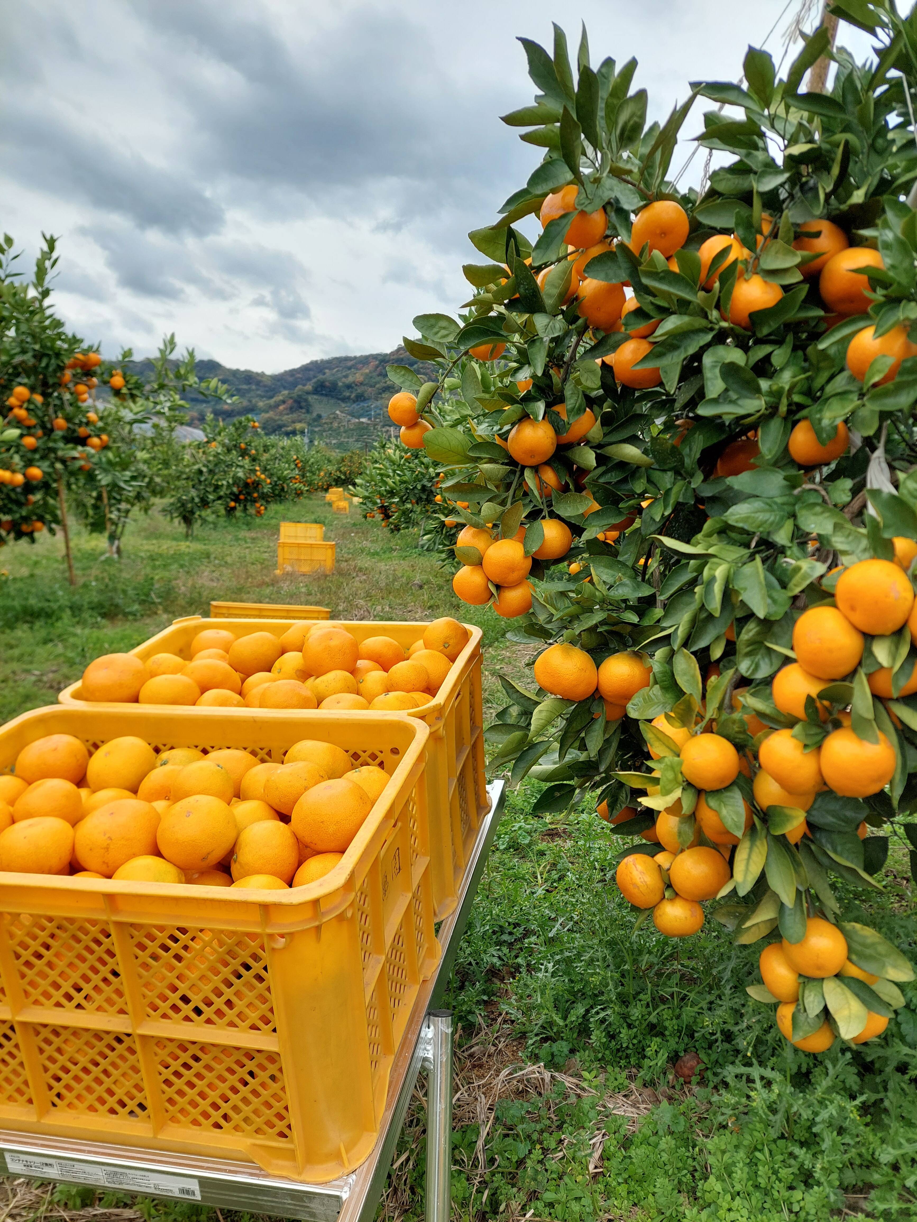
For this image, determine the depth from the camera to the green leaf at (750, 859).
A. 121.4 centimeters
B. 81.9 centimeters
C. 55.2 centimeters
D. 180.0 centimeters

B

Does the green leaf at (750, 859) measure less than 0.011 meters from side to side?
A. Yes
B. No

B

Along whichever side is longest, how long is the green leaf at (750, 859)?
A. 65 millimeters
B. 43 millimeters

A

